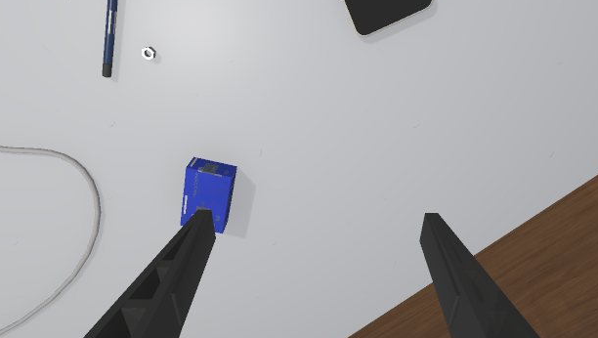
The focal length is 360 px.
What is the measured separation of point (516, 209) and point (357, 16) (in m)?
0.269

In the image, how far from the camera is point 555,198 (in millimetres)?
362

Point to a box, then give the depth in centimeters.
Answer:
[208,190], 35.9 centimeters

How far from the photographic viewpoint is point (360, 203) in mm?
382

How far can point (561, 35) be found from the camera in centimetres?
28.2

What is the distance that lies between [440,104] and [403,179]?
86 millimetres

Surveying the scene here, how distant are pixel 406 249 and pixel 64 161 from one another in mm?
374

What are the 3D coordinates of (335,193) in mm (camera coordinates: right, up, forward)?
(41, -26, 378)

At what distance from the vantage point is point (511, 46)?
290mm

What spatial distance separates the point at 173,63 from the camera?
32.3 centimetres

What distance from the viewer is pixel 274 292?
1.494 ft

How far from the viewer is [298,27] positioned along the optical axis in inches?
11.75

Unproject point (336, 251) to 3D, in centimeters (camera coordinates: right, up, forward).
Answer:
(4.6, -9.4, 41.7)

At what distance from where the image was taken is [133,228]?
0.419 meters

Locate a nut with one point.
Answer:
(150, 50)
